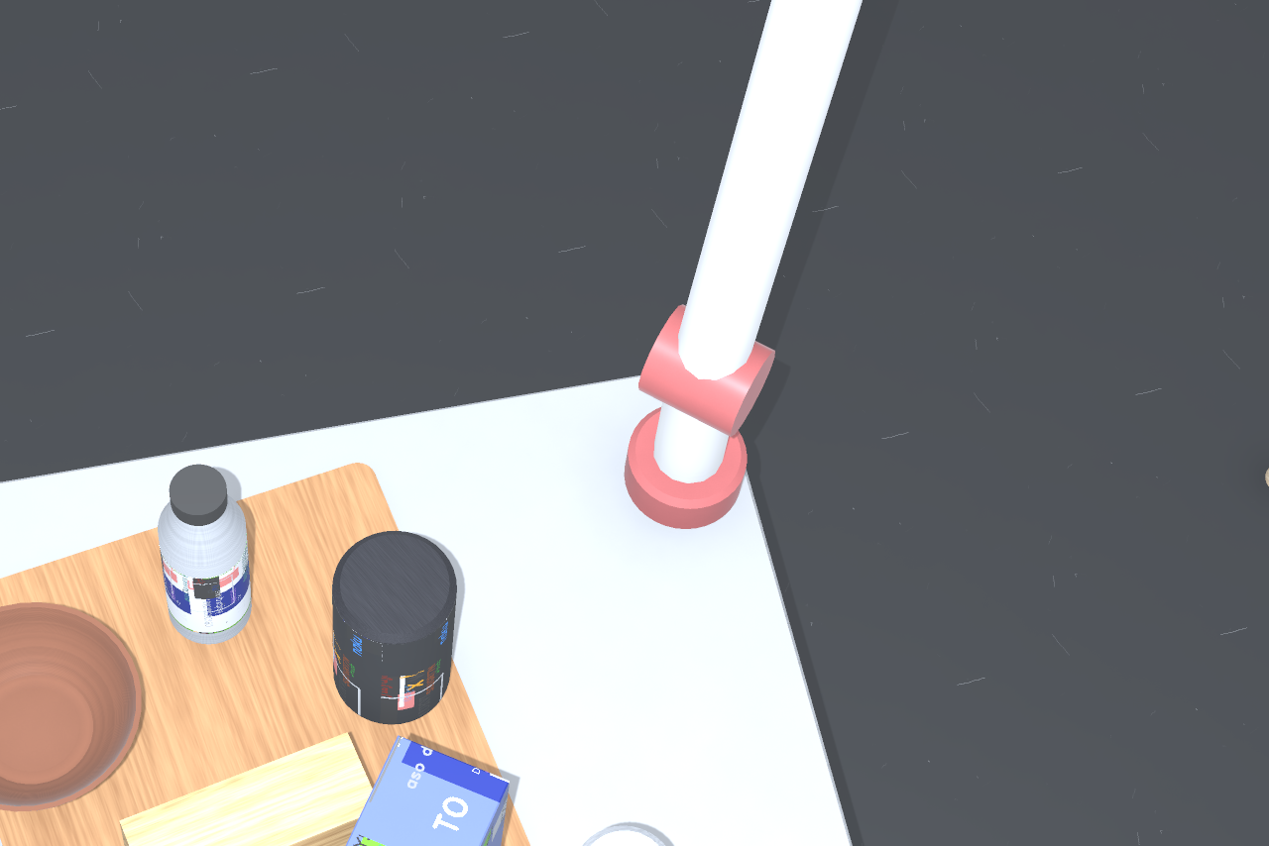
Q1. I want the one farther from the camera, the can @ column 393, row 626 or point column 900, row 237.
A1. Point column 900, row 237

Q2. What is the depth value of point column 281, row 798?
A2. About 1.55 m

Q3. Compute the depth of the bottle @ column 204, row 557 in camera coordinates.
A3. About 1.55 m

